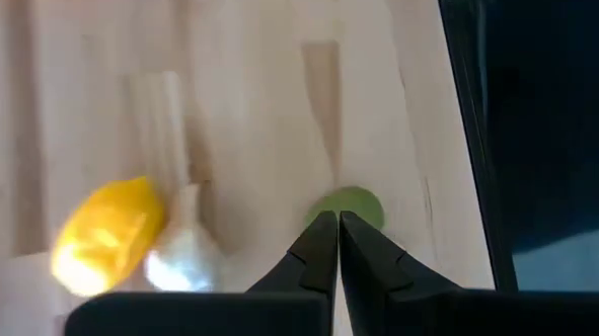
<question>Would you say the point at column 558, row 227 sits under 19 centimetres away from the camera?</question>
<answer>nope</answer>
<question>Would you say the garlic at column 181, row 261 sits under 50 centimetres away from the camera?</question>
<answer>yep</answer>
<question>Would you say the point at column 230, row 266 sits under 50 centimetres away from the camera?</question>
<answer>yep</answer>
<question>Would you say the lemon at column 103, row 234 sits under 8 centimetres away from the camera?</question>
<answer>nope</answer>
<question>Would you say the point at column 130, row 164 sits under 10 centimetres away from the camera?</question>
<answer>nope</answer>
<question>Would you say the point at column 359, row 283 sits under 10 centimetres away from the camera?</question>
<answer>yep</answer>
